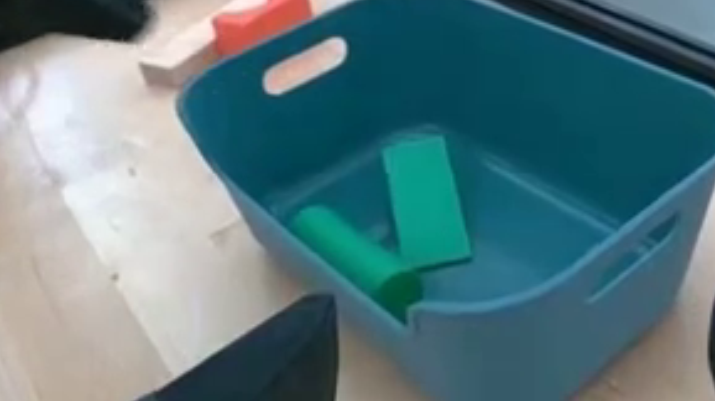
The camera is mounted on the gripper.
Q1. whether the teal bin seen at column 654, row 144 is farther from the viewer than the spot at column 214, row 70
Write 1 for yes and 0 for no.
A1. 0

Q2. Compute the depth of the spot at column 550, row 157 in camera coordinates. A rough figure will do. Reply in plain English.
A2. Its depth is about 0.36 m.

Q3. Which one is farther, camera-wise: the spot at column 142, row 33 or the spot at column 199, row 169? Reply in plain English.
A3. The farther one is the spot at column 199, row 169.

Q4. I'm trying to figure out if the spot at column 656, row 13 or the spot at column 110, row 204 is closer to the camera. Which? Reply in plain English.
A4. The closer one is the spot at column 110, row 204.

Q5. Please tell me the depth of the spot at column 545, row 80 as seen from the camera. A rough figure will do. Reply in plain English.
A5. It's roughly 0.34 m from the lens.

